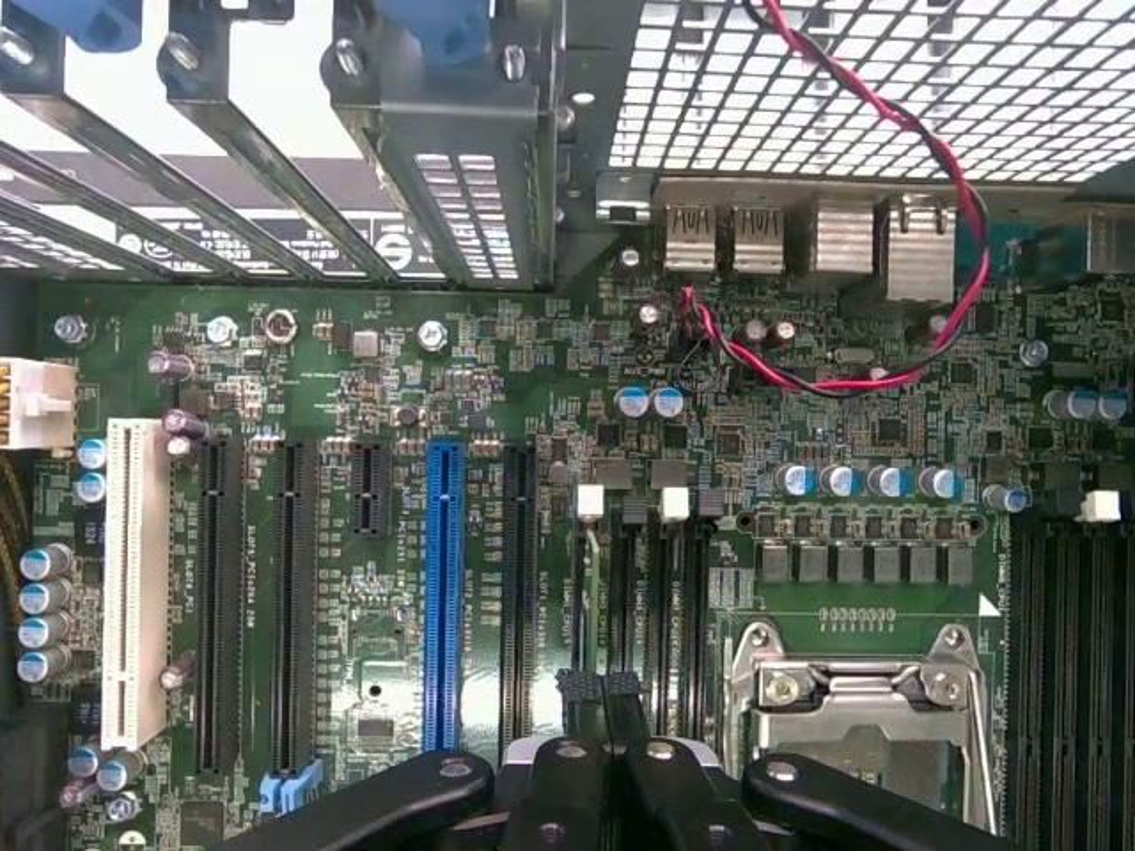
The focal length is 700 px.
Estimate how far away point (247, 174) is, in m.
0.11
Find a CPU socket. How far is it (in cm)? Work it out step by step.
Position in the image: (864, 699)
Edge pixels: (727, 726), (988, 726)
Apparent size = 988 - 727 = 261 px
Physical size ~ 7.4 cm
Distance = focal length * physical size / apparent size = 700 * 7.4 / 261 = 19.8 cm
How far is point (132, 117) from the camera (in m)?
0.10
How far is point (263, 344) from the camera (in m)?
0.20
